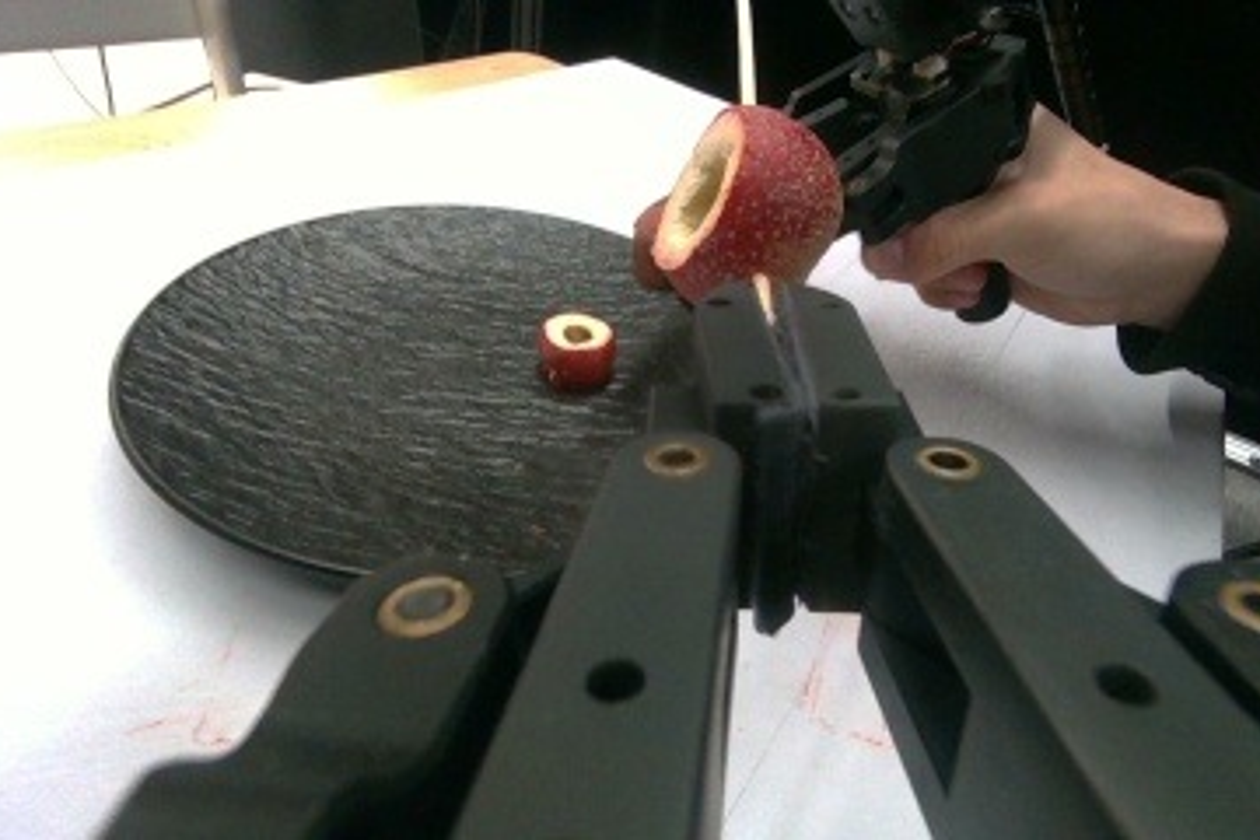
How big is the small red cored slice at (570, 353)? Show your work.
Real size ≈ 2.6 cm
Edges: (540, 353), (614, 353)
Size in pixels = 614 - 540 = 74 px
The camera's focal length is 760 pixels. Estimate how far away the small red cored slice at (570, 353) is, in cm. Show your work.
Distance = focal length · real size / size in pixels = 760 · 2.6 / 74 = 26.7 cm
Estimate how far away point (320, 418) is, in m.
0.233
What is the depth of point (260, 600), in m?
0.196
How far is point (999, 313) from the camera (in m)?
0.314
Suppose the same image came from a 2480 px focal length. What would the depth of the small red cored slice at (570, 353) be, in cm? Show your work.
Distance = focal length · real size / size in pixels = 2480 · 2.6 / 74 = 87.1 cm
